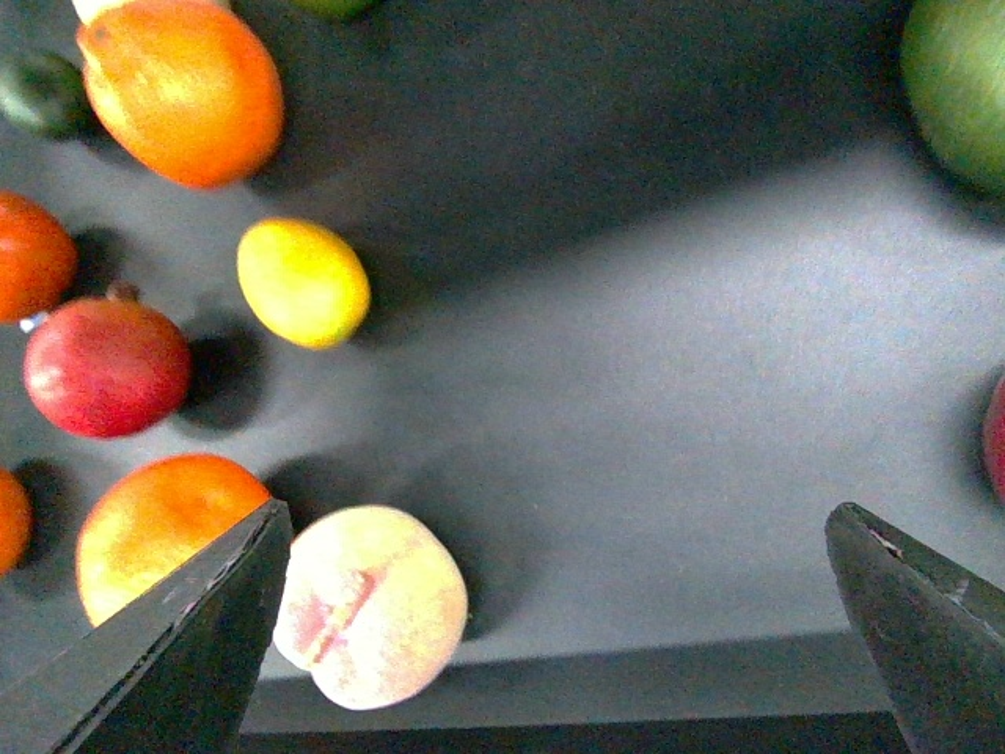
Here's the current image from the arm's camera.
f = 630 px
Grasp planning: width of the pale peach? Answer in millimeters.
84 millimetres

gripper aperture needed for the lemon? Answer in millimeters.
73 millimetres

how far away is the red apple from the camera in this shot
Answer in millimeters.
326 millimetres

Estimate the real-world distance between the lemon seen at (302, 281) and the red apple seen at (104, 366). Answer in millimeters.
124 millimetres

